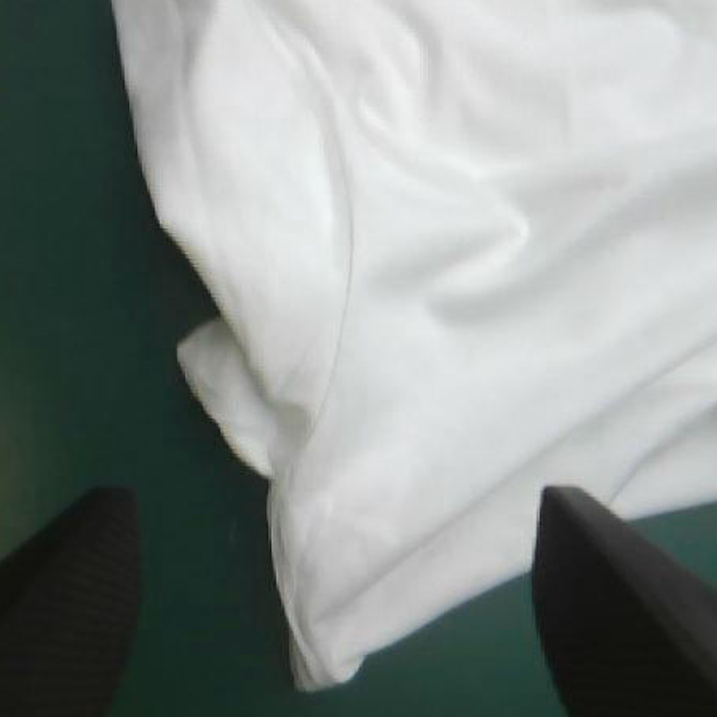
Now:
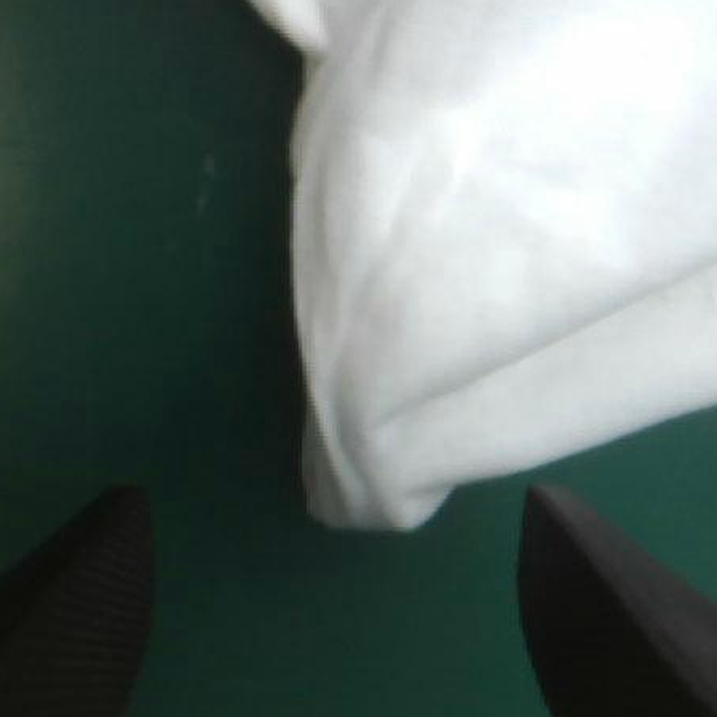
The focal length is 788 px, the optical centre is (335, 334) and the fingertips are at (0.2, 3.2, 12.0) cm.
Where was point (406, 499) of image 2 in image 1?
[339, 666]
